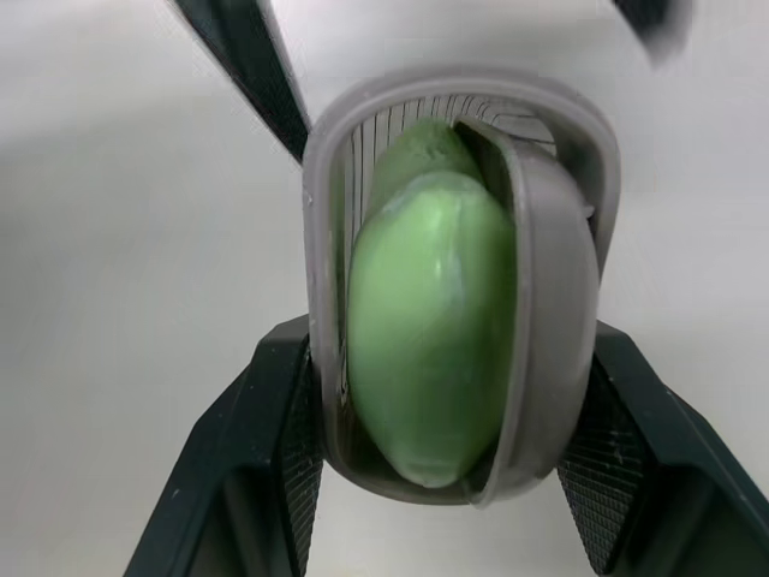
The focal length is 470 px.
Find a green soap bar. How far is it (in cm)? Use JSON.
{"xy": [427, 313], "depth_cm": 5.8}
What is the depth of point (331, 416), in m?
0.07
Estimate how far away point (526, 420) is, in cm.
6.0
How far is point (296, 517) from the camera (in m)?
0.06
